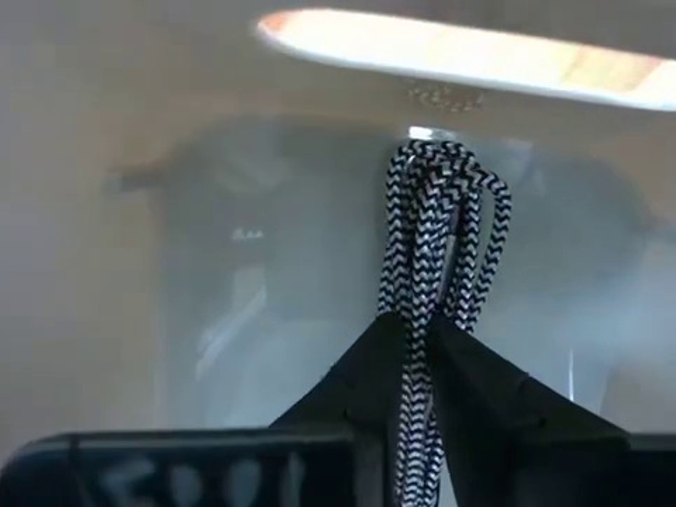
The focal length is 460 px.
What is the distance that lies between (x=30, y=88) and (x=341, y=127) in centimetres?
6.8

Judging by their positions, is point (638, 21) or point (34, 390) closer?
point (638, 21)

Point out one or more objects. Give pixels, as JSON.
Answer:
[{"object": "black-and-white cable", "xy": [434, 241]}]

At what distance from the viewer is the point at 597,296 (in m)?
0.121

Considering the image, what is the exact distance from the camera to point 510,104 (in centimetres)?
10.4

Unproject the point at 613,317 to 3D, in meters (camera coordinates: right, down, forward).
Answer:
(0.079, 0.018, 0.123)

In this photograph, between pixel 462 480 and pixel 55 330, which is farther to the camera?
pixel 55 330

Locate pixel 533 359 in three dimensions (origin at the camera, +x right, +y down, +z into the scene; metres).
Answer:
(0.056, 0.030, 0.126)

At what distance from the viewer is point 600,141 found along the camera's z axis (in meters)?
0.110

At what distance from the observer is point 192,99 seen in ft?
0.345

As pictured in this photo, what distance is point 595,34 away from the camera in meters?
0.103

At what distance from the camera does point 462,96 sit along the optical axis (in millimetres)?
104

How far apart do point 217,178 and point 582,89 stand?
90mm

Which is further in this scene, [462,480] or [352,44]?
[352,44]

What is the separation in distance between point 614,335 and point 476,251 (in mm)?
58

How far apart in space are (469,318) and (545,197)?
37mm

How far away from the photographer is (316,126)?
0.352 feet

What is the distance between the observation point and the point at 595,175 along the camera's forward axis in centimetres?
11.2
